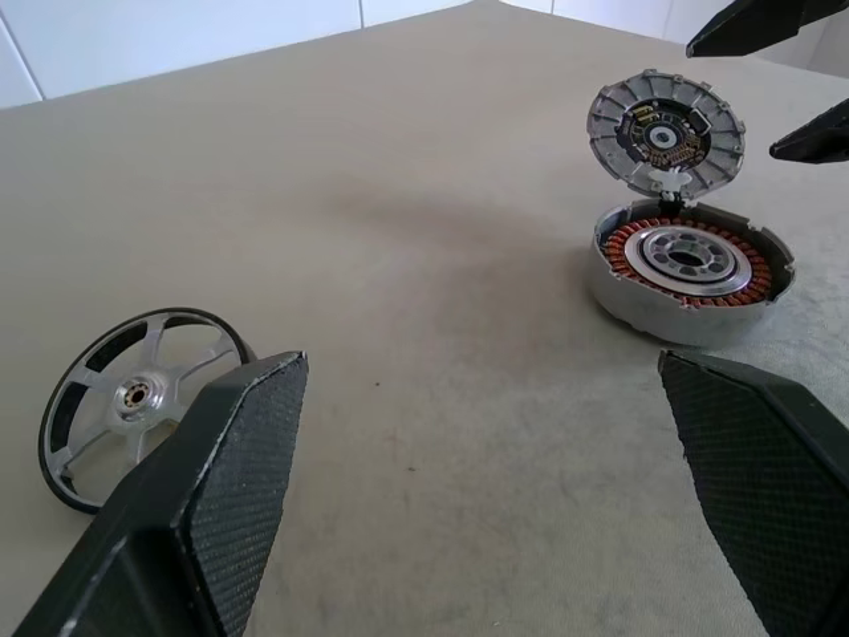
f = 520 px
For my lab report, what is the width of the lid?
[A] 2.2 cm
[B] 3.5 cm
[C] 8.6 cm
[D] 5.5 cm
[C]

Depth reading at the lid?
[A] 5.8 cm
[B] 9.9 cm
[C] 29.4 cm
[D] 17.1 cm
[C]

